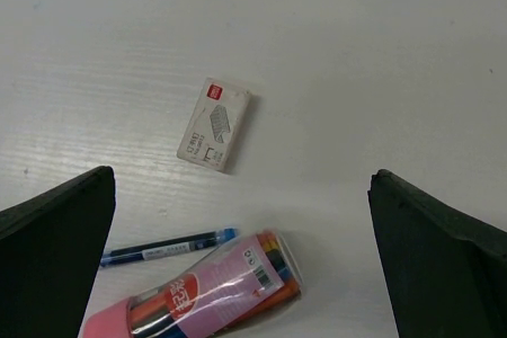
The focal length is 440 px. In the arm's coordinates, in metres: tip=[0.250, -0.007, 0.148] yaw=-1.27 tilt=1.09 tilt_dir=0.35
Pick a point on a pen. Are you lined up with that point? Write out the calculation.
Pen: at (169, 248)
Spot straight below the gripper: (269, 197)
Offset right in the image ≈ -0.060 m
Offset up in the image ≈ -0.032 m
Image right, in the arm's axes = (cos(yaw), sin(yaw)) = (cos(-1.27), sin(-1.27)) = (0.296, -0.955)
Image up, in the arm's axes = (-sin(yaw), cos(yaw)) = (0.955, 0.296)
Move = offset right · image right + offset up · image up = -0.060 · (0.296, -0.955) + (-0.032) · (0.955, 0.296) = (-0.048, 0.048) m
Goal = tip + move = (0.250, -0.007) + (-0.048, 0.048) = (0.202, 0.041) m
Length of the move = √((-0.048)² + 0.048²) = 0.068 m
Lined up (within 0.02 m)? 0.068 ≥ 0.02, so no
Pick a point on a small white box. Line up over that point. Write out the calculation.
Small white box: at (211, 133)
Spot straight below the gripper: (269, 197)
Offset right in the image ≈ -0.034 m
Offset up in the image ≈ 0.038 m
Image right, in the arm's axes = (cos(yaw), sin(yaw)) = (cos(-1.27), sin(-1.27)) = (0.296, -0.955)
Image up, in the arm's axes = (-sin(yaw), cos(yaw)) = (0.955, 0.296)
Move = offset right · image right + offset up · image up = -0.034 · (0.296, -0.955) + 0.038 · (0.955, 0.296) = (0.026, 0.044) m
Goal = tip + move = (0.250, -0.007) + (0.026, 0.044) = (0.276, 0.037) m
Length of the move = √(0.026² + 0.044²) = 0.051 m
Lined up to begin with (within 0.02 m)? 0.051 ≥ 0.02, so no
